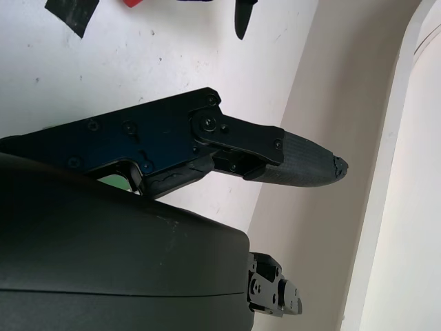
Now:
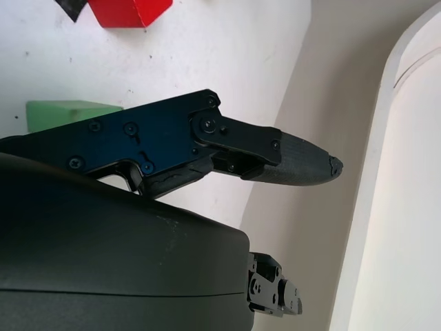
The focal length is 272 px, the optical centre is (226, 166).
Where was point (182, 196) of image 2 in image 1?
[198, 192]
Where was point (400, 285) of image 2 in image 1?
[416, 261]
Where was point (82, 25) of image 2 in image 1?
[89, 39]
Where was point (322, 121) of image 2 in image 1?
[336, 99]
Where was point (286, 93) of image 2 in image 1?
[298, 71]
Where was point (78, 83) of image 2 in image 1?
[91, 100]
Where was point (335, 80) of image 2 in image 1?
[349, 54]
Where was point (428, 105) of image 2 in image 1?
out of view
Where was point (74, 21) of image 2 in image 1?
[82, 35]
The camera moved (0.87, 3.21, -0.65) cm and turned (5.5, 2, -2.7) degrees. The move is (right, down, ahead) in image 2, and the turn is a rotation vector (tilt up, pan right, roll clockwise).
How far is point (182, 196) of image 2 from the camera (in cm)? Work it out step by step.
Match in image 1: (198, 192)
Lens distortion: small
With the camera's turn undone = (198, 192) rotated by (-5.5, -2, 2.7) degrees = (186, 217)
Shift in y = 217 - 196 = 21 px
Pixels from centre = 217 - 166 = 51 px
Depth = (focal length · move down - pixels from centre · move ahead) / shift = (272 · 3.21 - 51 · (-0.65)) / 21 = (873.12 - (-33.15)) / 21 = 906.27 / 21 = 43.2 cm
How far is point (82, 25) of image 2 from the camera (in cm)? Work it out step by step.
Match in image 1: (89, 39)
Lens distortion: small
With the camera's turn undone = (89, 39) rotated by (-5.5, -2, 2.7) degrees = (88, 61)
Shift in y = 61 - 25 = 36 px
Pixels from centre = 61 - 166 = -105 px
Depth = (focal length · move down - pixels from centre · move ahead) / shift = (272 · 3.21 - (-105) · (-0.65)) / 36 = (873.12 - 68.25) / 36 = 804.87 / 36 = 22.4 cm
